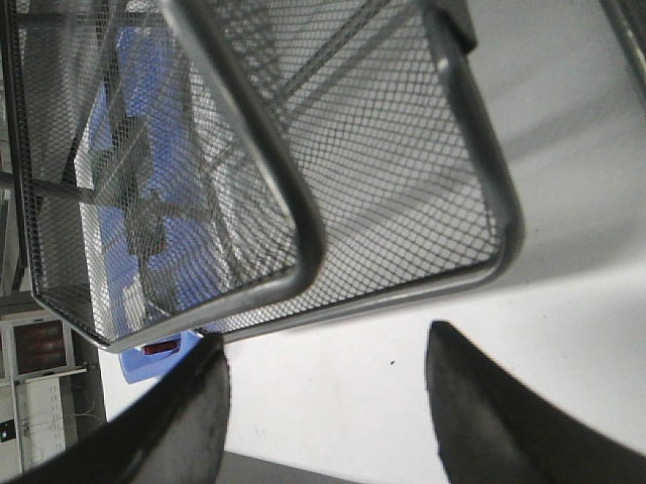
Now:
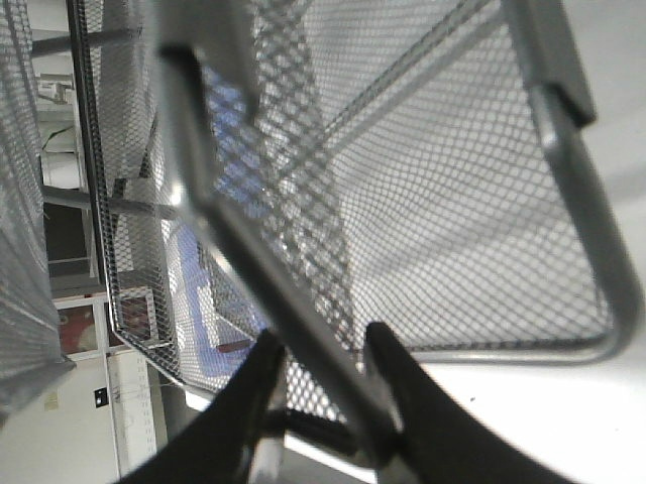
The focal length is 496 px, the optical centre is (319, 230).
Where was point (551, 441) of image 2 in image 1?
hidden
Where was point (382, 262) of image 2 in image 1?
hidden
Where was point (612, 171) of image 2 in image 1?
hidden
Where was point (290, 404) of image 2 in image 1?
moved
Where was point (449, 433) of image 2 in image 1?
on the gripper
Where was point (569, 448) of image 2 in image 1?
hidden
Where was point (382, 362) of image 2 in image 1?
on the gripper
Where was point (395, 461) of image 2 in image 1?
on the gripper
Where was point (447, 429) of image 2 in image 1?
on the gripper
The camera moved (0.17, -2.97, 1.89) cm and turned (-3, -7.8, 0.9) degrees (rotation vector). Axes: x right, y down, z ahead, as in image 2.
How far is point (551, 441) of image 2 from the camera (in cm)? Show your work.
In image 1: hidden, so can't triangulate
Estimated depth ≈ 18.4 cm
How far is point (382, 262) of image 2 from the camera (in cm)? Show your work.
In image 1: hidden, so can't triangulate
Estimated depth ≈ 26.1 cm
